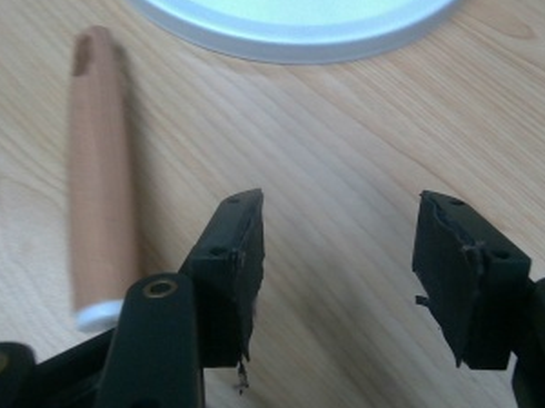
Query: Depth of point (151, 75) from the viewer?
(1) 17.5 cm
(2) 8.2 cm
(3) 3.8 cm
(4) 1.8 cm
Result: 1
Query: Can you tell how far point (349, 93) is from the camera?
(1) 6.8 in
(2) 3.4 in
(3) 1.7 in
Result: 1
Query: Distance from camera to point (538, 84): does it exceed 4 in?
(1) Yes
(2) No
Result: 1
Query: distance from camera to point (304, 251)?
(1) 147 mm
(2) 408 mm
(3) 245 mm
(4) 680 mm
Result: 1
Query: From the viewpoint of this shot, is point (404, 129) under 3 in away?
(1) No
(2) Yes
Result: 1
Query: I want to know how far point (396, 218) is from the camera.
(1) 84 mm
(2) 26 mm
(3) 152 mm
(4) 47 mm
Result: 3
